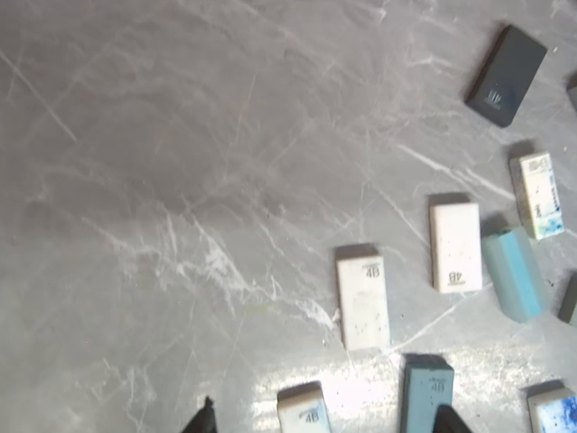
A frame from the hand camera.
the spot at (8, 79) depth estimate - 20.4 cm
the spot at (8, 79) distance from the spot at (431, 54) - 21.3 cm
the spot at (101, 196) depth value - 20.7 cm
